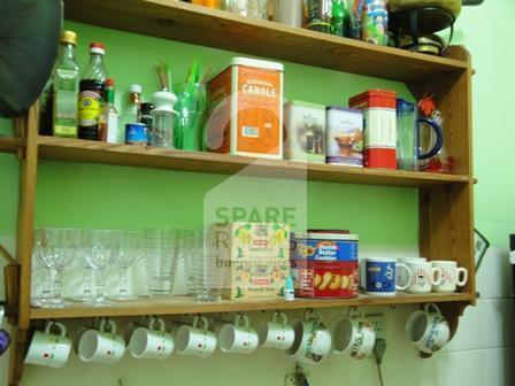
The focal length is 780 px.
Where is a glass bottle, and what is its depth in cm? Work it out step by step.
Position in the image: (66, 89)
Edge pixels: (63, 136), (68, 31)
Size in pixels = √((68 − 63)² + (136 − 31)²) = 105 px
Actual size ≈ 22.6 cm
Depth = focal length × actual size / size in pixels = 780 × 22.6 / 105 = 167.9 cm
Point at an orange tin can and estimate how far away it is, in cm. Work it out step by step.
Position in the image: (246, 109)
Edge pixels: (241, 154), (252, 59)
Size in pixels = √((252 − 241)² + (154 − 59)²) = 96 px
Actual size ≈ 22.5 cm
Depth = focal length × actual size / size in pixels = 780 × 22.5 / 96 = 182.8 cm
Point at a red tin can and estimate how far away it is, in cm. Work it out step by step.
Position in the image: (378, 126)
Edge pixels: (374, 90), (383, 167)
Size in pixels = √((383 − 374)² + (167 − 90)²) = 78 px
Actual size ≈ 19.8 cm
Depth = focal length × actual size / size in pixels = 780 × 19.8 / 78 = 198.0 cm
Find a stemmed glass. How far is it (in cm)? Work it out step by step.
Position in the image: (100, 259)
Edge pixels: (99, 306), (101, 230)
Size in pixels = √((101 − 99)² + (306 − 230)²) = 76 px
Actual size ≈ 16.9 cm
Depth = focal length × actual size / size in pixels = 780 × 16.9 / 76 = 173.4 cm
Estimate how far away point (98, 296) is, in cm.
173.1
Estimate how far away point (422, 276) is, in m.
2.036
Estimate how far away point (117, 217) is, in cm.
186.7
